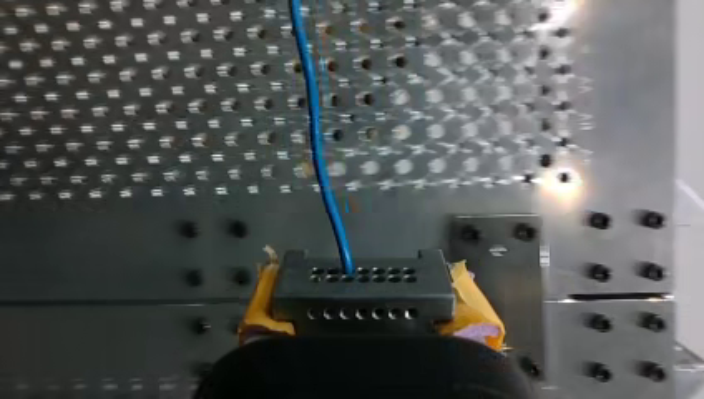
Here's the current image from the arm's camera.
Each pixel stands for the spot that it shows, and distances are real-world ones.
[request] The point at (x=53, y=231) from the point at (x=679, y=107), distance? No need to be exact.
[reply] 39cm
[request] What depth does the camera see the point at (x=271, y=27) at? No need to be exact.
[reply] 29cm
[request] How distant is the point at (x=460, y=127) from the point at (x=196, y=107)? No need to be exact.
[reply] 16cm
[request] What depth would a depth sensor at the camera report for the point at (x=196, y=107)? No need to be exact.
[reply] 30cm
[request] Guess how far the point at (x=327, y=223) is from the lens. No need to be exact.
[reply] 30cm
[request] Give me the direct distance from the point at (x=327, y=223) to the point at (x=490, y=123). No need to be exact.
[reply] 11cm
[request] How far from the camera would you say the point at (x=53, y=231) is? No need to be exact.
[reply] 32cm
